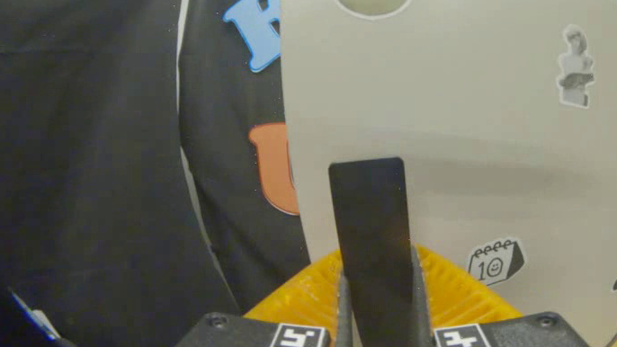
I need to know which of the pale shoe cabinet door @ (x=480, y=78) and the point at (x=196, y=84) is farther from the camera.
point at (x=196, y=84)
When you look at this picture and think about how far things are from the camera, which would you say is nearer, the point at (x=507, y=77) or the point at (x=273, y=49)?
point at (x=507, y=77)
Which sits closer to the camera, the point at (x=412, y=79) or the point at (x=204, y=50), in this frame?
point at (x=412, y=79)
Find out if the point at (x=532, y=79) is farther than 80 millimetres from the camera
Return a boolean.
true
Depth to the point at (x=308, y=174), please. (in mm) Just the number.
141
